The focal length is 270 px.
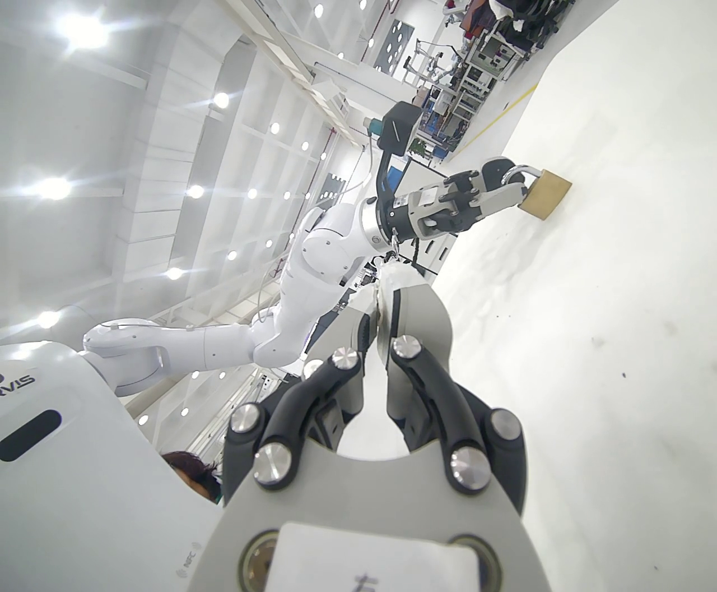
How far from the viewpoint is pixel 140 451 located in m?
0.36

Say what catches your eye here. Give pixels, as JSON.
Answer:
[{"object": "chrome shackle", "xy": [527, 170]}, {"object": "small flat metal key", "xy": [383, 323]}]

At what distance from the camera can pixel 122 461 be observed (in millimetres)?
326

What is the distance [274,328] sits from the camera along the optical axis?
514 mm

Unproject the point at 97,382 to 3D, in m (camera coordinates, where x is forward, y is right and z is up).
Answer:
(0.376, -0.401, -0.156)

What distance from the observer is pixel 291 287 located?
0.43 m

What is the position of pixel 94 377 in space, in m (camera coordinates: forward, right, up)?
(0.380, -0.409, -0.149)

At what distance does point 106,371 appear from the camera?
1.449 feet

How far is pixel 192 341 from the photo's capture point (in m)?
0.52

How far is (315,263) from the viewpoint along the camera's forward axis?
0.39m

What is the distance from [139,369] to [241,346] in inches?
7.47

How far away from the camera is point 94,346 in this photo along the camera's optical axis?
44.4 centimetres
